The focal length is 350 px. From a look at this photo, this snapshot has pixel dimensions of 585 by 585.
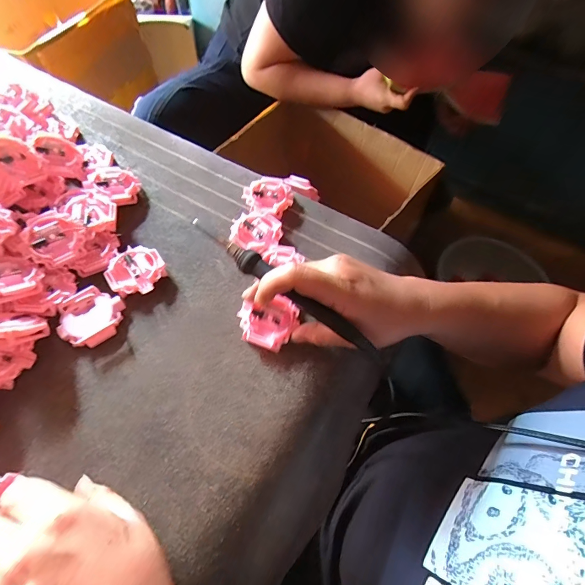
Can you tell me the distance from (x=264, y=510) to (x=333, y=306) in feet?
0.54

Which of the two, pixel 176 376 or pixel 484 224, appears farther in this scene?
pixel 484 224

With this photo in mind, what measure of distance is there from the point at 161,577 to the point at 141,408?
12.6 centimetres

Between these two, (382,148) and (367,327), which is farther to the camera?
(382,148)

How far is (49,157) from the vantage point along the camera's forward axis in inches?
14.87

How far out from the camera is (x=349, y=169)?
84.7 cm

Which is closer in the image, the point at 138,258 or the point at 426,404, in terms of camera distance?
the point at 138,258

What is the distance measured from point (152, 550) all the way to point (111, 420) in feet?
0.38

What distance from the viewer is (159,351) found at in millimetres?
315

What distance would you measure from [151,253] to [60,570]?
249mm

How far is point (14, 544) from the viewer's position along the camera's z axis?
18.6 cm

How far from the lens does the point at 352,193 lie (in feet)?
2.90

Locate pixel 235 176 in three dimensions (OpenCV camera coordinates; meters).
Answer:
(-0.070, -0.141, 0.428)

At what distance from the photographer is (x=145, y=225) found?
38.4cm

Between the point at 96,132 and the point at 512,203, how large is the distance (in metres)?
1.27

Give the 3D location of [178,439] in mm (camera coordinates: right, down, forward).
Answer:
(-91, 117, 282)

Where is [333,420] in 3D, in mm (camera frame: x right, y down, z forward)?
(37, 114, 314)

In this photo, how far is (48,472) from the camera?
0.27 m

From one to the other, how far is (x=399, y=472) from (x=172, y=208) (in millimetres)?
375

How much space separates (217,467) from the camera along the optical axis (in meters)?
0.27

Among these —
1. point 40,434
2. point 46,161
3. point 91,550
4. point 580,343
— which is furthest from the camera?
point 46,161

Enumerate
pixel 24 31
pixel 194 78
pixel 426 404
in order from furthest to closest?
pixel 24 31 → pixel 194 78 → pixel 426 404

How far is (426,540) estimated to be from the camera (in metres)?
0.29
